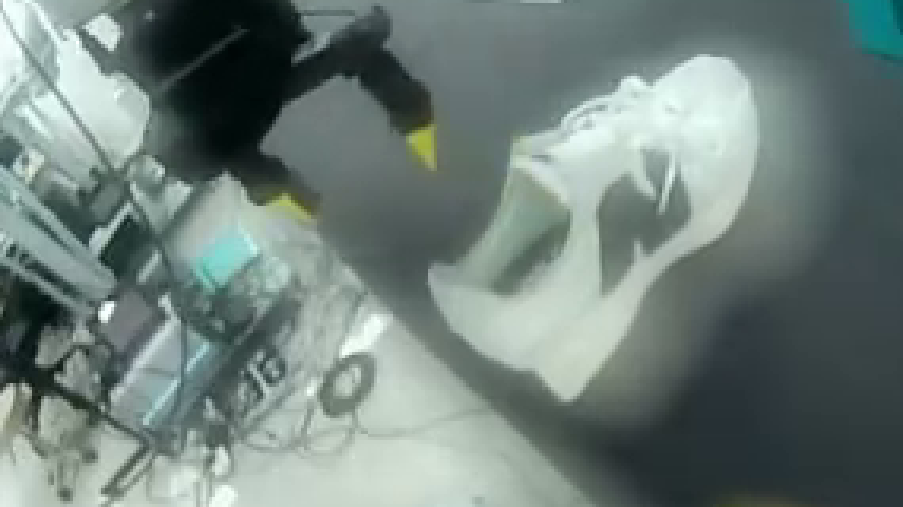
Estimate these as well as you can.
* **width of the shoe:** 124 mm
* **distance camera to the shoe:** 399 mm
